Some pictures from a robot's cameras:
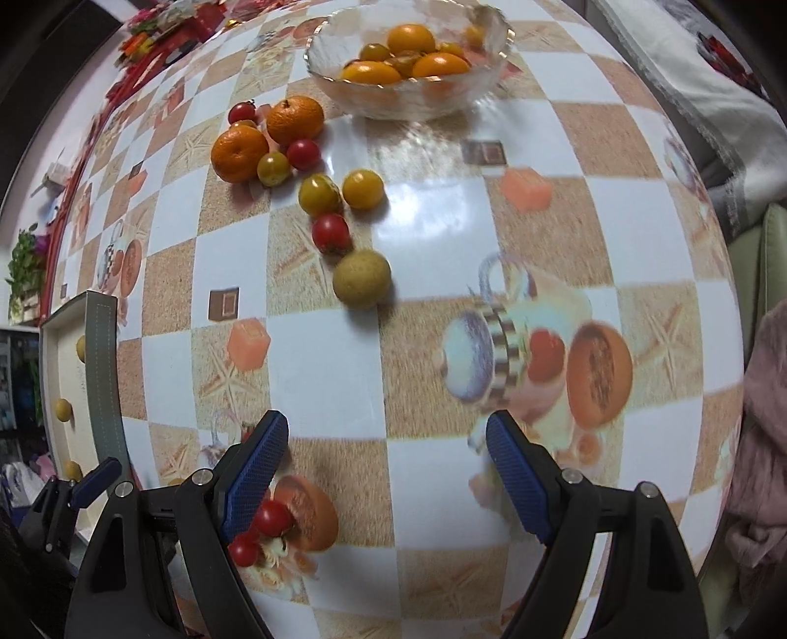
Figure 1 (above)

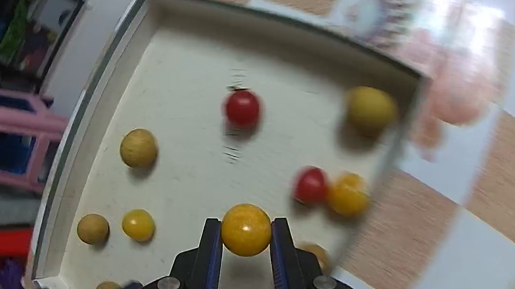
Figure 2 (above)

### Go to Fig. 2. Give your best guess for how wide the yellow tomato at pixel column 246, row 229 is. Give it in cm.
Approx. 2.0 centimeters

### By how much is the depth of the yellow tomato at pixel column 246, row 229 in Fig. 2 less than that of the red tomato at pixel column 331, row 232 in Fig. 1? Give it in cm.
2.5 centimeters

